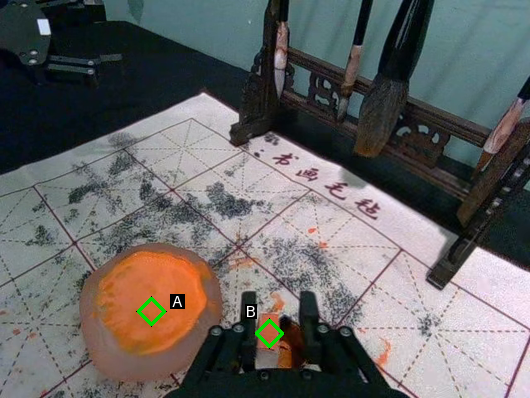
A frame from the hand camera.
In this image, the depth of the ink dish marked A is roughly twenty-two centimetres.
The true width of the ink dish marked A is nine centimetres.
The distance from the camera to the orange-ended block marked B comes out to fourteen centimetres.
